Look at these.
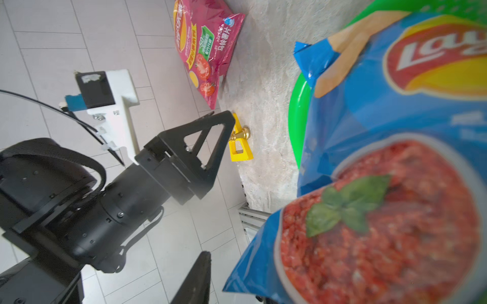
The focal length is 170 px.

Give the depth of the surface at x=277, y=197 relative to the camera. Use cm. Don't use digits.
Forty-four centimetres

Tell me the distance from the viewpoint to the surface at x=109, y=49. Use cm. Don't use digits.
Forty-seven centimetres

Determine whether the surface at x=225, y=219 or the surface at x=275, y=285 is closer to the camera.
The surface at x=275, y=285

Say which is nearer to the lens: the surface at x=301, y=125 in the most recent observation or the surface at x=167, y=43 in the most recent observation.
The surface at x=301, y=125 in the most recent observation

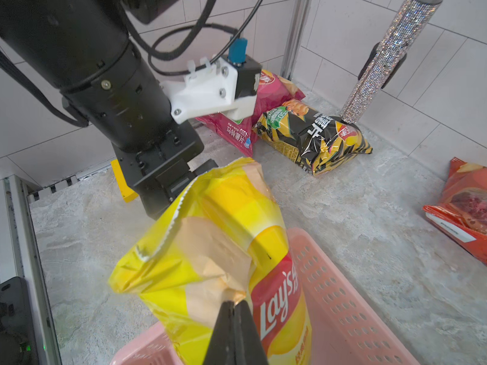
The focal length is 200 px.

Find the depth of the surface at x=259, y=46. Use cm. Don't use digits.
Fifty-five centimetres

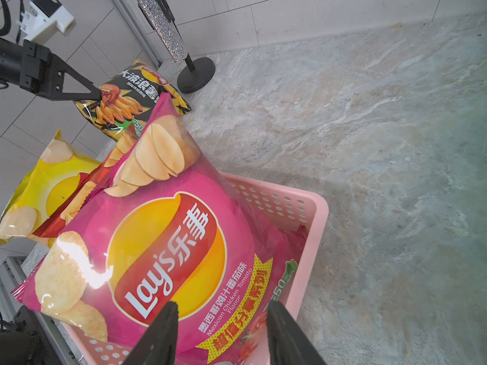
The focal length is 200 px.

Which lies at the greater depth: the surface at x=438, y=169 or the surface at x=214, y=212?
The surface at x=438, y=169

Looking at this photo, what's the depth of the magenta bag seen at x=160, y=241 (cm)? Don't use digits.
Fifteen centimetres

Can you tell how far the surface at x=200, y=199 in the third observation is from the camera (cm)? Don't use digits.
Seventeen centimetres

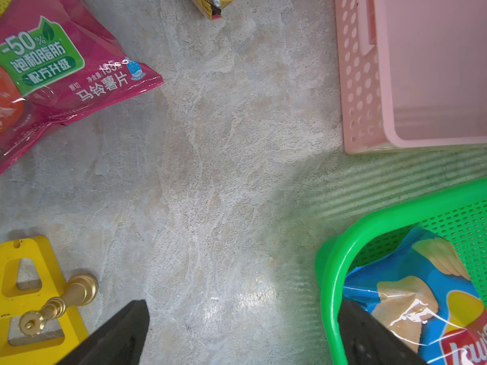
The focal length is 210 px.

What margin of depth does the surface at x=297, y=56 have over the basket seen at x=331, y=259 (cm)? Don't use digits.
Ten centimetres

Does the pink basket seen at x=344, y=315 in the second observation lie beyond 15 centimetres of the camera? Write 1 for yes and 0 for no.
1

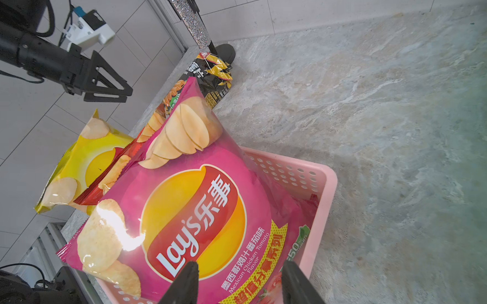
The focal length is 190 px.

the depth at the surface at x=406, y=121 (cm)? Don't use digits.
Twenty-eight centimetres

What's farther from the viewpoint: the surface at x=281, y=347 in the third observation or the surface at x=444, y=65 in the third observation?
The surface at x=444, y=65 in the third observation

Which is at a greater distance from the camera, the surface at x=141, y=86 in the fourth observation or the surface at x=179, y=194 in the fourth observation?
The surface at x=179, y=194 in the fourth observation

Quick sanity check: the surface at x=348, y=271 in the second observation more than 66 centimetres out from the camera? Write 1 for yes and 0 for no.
0

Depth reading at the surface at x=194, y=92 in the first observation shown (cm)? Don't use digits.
Fifty-six centimetres

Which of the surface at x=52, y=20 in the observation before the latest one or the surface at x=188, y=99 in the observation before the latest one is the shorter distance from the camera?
The surface at x=52, y=20 in the observation before the latest one

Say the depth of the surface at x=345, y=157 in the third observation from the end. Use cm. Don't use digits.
Thirty-two centimetres

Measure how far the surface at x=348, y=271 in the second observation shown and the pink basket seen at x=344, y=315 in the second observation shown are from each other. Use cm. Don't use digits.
Eight centimetres

